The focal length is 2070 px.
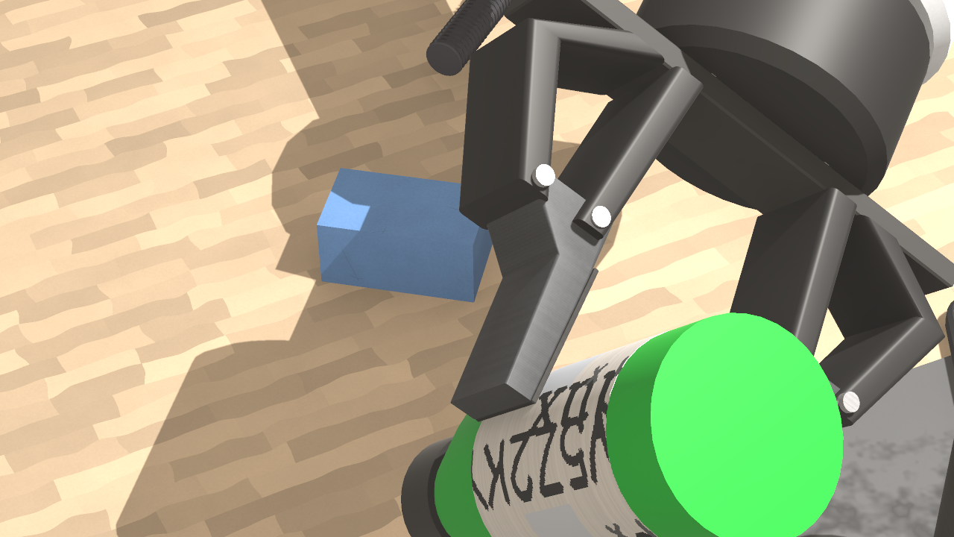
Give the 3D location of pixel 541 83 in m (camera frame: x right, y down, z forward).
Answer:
(0.013, -0.038, 0.426)

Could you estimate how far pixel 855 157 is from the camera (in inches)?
17.91

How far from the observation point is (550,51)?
42.9 centimetres

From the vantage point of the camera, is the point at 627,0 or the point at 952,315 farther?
the point at 627,0

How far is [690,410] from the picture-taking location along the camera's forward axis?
374 mm

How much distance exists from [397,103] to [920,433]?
0.251 metres

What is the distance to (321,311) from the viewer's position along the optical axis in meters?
0.720

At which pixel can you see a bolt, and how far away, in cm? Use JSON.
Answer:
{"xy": [464, 34], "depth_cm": 80.4}

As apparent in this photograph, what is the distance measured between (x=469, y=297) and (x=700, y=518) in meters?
0.356

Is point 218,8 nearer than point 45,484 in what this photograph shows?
No

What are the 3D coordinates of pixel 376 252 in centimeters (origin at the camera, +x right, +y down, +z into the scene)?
(-3.5, -0.6, 71.6)

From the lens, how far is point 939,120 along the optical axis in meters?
0.794

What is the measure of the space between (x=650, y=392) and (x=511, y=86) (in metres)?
0.087

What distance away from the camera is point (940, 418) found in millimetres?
676

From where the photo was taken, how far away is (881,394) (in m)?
0.452

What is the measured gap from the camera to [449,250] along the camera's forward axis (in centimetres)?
70.8

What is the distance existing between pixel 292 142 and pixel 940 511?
312 mm

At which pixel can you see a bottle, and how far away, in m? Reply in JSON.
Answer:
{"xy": [647, 445], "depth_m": 0.370}

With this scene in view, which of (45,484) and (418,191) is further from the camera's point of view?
(418,191)
